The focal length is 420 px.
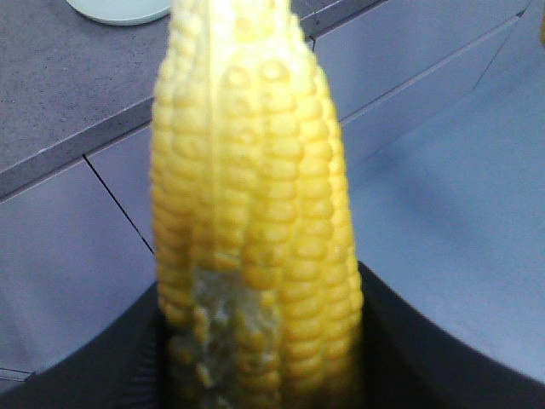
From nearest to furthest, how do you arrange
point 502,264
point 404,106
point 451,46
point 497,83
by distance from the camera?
point 451,46 < point 404,106 < point 502,264 < point 497,83

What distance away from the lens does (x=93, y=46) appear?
60.1 centimetres

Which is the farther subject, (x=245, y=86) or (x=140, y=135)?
(x=140, y=135)

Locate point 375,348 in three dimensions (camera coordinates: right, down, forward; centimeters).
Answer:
(2.4, 3.5, 9.0)

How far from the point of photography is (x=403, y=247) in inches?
53.39

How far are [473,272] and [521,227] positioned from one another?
0.23m

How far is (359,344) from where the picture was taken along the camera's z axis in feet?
0.31

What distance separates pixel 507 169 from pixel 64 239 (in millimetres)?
1405

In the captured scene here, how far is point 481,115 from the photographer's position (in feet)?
5.16

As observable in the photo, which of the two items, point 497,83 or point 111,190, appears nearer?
point 111,190

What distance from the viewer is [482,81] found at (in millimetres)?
1474

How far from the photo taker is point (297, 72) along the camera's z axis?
86 mm

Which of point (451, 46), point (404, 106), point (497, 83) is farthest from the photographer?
point (497, 83)

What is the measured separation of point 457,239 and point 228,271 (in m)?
1.43

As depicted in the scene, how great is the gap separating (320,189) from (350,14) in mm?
689

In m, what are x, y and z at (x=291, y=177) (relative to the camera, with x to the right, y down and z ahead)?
(0.006, -0.001, 0.085)

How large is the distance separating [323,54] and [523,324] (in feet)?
3.37

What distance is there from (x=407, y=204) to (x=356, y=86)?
0.65 meters

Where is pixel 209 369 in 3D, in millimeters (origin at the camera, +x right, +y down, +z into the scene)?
(-11, 39, 89)

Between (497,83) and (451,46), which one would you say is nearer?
(451,46)

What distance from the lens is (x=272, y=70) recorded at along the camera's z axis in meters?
0.08

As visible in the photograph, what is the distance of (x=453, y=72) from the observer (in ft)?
4.01

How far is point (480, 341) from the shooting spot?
47.49 inches
